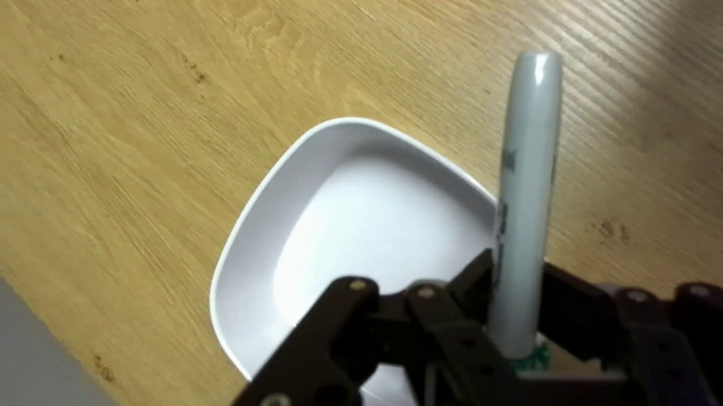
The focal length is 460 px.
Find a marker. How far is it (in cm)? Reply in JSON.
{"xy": [525, 202], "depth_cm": 12.9}
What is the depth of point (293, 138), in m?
0.330
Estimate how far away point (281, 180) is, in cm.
28.4
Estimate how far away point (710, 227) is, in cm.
26.4
